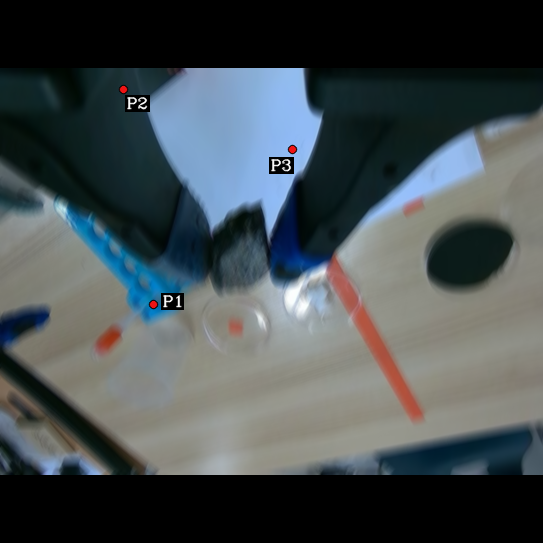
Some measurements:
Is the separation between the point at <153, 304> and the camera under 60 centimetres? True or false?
True
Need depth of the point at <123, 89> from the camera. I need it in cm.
About 9.4 centimetres
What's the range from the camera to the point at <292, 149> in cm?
About 31.7 centimetres
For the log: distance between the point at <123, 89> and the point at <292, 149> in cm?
About 23.9 centimetres
